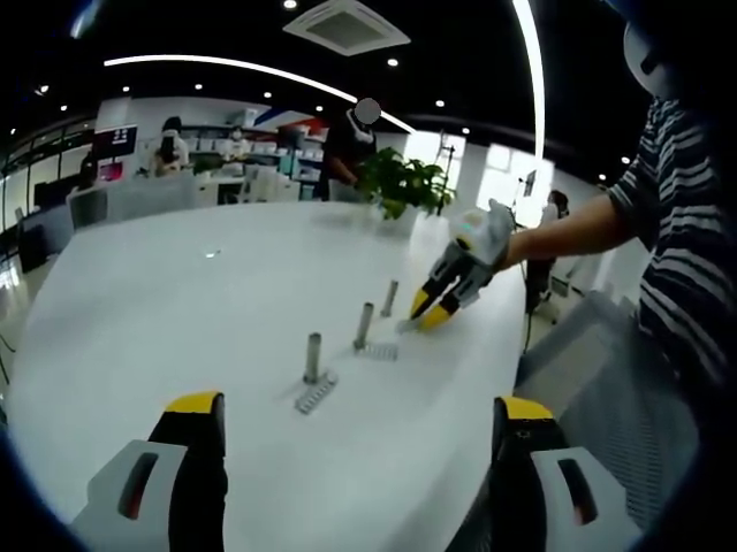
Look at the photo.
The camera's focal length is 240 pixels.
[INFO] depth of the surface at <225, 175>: 2.833 m
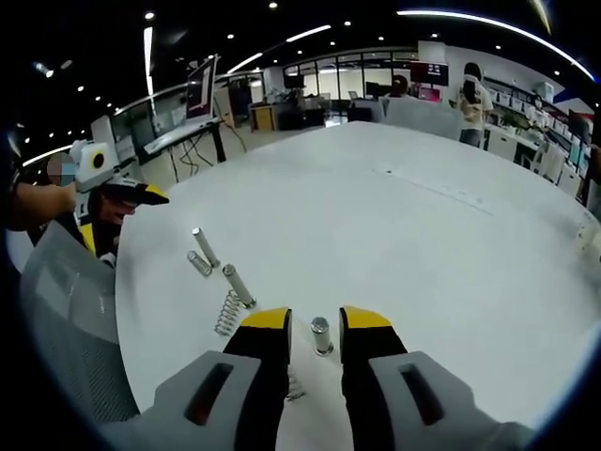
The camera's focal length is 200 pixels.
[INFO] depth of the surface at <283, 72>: 5.143 m
